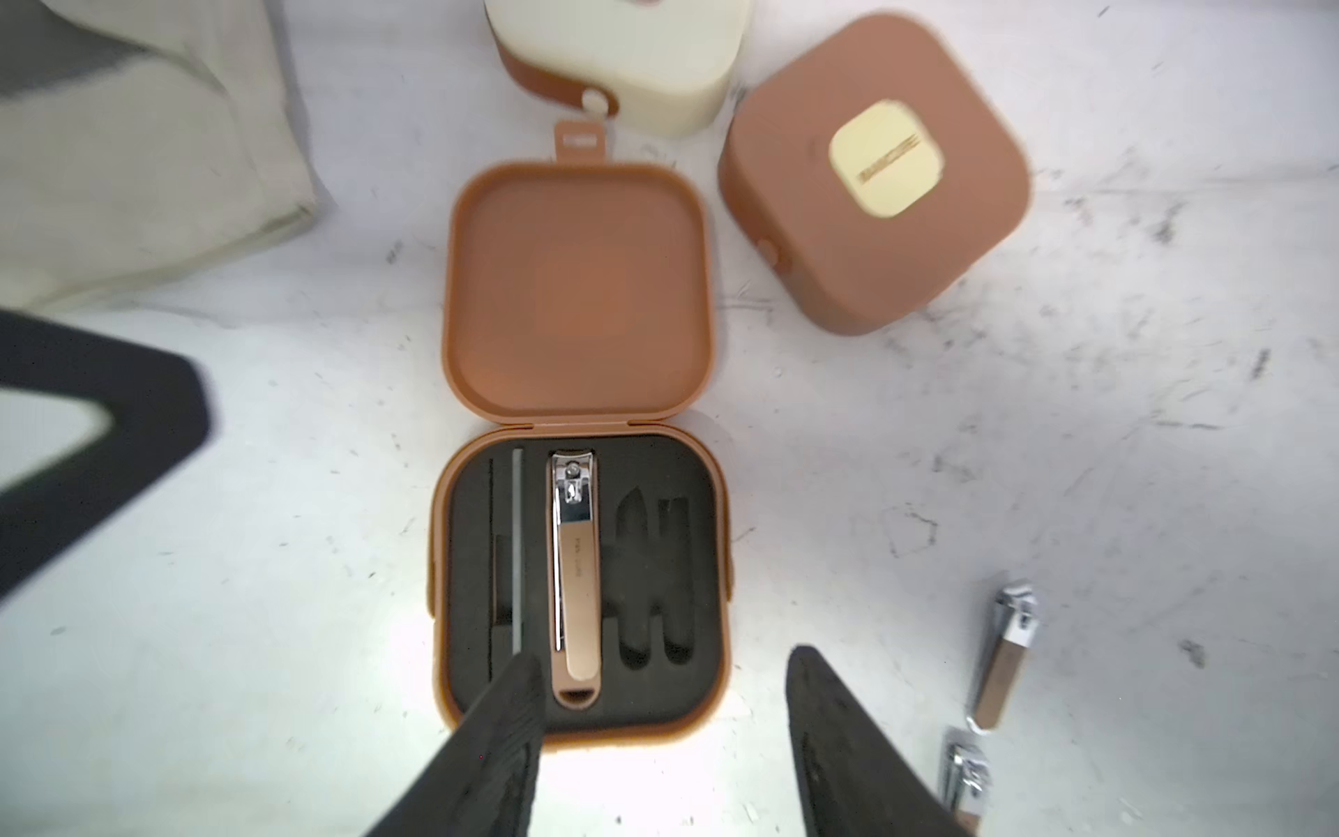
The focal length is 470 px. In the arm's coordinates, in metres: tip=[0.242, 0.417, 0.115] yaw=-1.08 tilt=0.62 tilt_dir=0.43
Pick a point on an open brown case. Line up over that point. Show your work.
Open brown case: at (579, 289)
Where the gripper would land: (653, 590)
Offset right in the image ≈ -0.032 m
Offset up in the image ≈ 0.112 m
Image right, in the arm's axes = (cos(yaw), sin(yaw)) = (cos(-1.08), sin(-1.08)) = (0.471, -0.882)
Image up, in the arm's axes = (-sin(yaw), cos(yaw)) = (0.882, 0.471)
Move = offset right * image right + offset up * image up = -0.032 * (0.471, -0.882) + 0.112 * (0.882, 0.471) = (0.084, 0.081) m
Target = tip + move = (0.242, 0.417) + (0.084, 0.081) = (0.326, 0.498) m
Distance to move = sqrt(0.084^2 + 0.081^2) = 0.117 m
Lined up already (within 0.02 m)? 0.117 >= 0.02, so no
